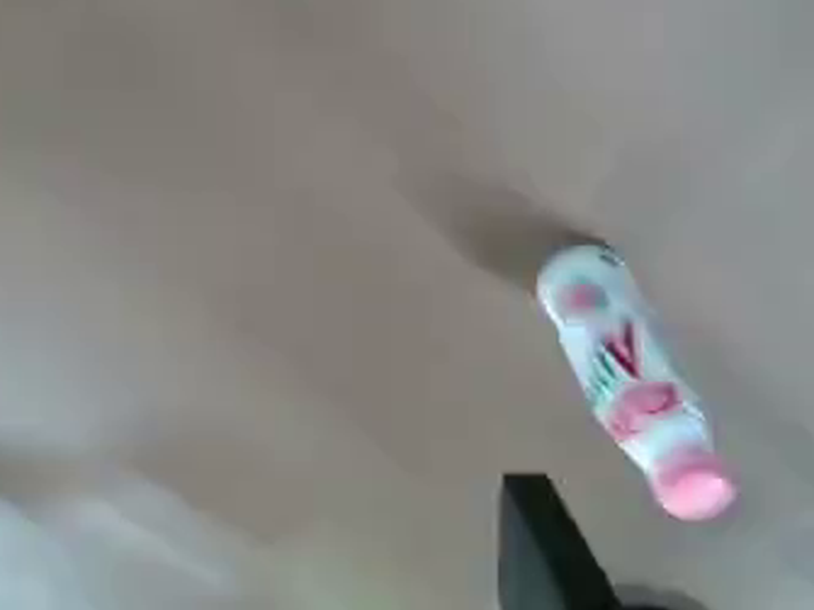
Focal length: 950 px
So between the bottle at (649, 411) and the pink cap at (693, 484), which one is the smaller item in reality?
The pink cap
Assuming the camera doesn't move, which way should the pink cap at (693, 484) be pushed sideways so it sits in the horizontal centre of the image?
Left
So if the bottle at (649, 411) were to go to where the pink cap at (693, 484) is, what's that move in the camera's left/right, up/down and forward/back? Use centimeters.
1.8 centimeters right / 3.8 centimeters down / 2.1 centimeters back
